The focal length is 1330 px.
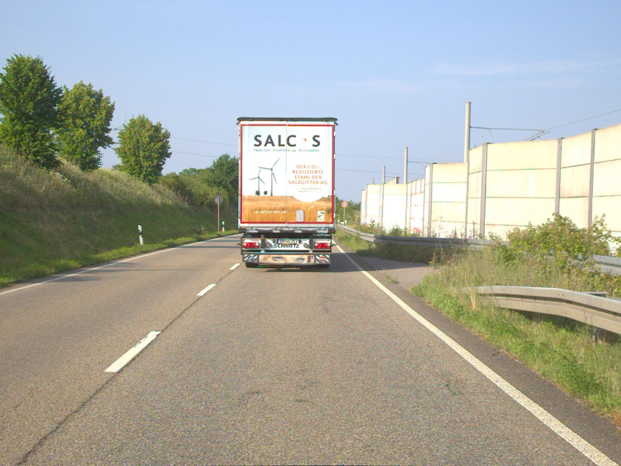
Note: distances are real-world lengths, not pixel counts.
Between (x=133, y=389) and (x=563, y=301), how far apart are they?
5.90 m

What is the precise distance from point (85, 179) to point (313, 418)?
62.4 m

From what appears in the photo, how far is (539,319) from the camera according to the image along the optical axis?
1765cm

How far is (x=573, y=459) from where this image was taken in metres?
8.33

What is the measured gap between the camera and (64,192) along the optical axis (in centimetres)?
6239

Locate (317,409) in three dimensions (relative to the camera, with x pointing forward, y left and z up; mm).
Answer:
(10354, -54, -1366)

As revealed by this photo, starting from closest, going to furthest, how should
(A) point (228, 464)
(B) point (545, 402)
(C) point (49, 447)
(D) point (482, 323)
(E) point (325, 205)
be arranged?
(A) point (228, 464), (C) point (49, 447), (B) point (545, 402), (D) point (482, 323), (E) point (325, 205)

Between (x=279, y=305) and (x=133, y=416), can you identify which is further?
(x=279, y=305)

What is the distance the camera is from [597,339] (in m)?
13.7

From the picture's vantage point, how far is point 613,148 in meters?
39.5

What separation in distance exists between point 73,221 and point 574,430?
4821cm

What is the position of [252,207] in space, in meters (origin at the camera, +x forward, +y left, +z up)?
(33.74, 1.47, 0.65)

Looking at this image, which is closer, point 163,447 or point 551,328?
point 163,447

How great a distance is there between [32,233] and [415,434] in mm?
37004

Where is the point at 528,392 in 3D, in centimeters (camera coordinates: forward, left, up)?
(1154, -189, -137)

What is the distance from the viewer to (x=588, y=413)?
408 inches

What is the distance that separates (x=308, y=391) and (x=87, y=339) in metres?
4.90

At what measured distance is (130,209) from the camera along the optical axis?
7570 centimetres

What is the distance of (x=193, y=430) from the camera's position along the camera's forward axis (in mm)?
9519

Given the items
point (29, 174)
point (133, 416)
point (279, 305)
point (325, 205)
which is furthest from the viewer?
point (29, 174)

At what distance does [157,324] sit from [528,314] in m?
5.00

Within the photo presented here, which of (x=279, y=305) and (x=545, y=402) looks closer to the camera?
(x=545, y=402)

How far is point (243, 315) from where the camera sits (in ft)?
64.8
